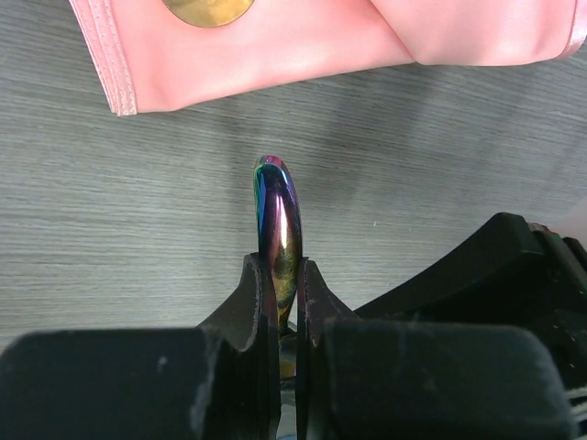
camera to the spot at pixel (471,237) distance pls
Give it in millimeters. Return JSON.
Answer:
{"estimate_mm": 147}
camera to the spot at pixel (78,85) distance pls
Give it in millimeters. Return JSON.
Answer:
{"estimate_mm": 164}
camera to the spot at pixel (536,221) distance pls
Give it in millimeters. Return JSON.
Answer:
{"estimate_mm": 327}
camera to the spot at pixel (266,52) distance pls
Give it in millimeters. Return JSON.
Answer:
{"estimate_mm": 170}
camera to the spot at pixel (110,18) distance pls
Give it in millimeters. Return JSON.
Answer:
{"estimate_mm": 137}
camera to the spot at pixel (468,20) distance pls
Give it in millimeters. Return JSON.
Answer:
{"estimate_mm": 181}
